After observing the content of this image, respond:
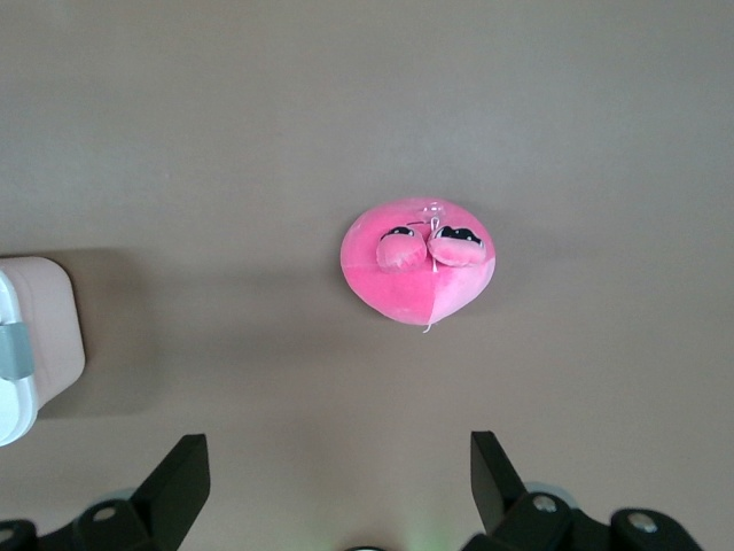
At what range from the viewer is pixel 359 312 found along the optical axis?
63.3cm

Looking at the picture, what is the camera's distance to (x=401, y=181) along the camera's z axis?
0.60 meters

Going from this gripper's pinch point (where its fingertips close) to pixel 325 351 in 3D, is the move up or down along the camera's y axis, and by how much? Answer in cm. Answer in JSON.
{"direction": "down", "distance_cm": 4.8}

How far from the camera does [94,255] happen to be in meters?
0.63

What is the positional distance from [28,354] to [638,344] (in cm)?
78.4

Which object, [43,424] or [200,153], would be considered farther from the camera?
[43,424]

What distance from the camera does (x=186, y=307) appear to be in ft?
2.10

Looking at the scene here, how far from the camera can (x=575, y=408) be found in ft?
2.12

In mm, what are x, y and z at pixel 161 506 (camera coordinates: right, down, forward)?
(-57, 62, 119)

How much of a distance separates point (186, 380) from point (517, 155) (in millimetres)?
571

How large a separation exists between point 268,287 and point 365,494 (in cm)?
35.2

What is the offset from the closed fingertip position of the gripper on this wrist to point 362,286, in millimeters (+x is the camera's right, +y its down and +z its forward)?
(3, -49, 355)

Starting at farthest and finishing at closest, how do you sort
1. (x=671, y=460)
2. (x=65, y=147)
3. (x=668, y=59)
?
(x=671, y=460) → (x=65, y=147) → (x=668, y=59)

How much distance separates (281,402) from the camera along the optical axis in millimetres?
661

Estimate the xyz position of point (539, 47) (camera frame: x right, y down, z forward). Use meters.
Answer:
(0.217, -0.293, 0.562)

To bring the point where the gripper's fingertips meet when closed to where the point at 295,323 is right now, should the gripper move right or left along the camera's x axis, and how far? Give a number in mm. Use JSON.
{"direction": "left", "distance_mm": 96}

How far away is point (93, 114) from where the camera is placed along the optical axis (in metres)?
0.60

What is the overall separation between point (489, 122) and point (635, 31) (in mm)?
210

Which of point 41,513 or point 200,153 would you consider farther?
point 41,513

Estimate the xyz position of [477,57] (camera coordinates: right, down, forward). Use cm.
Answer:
(13.9, -28.2, 56.7)

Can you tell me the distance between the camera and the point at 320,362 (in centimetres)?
64.8

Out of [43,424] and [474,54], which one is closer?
[474,54]

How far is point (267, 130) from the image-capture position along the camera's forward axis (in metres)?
0.59

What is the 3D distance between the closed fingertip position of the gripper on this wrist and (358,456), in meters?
0.55

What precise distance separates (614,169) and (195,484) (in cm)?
62.2

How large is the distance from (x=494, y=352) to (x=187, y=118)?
0.53m

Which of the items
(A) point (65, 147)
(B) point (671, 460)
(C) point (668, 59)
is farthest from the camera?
(B) point (671, 460)
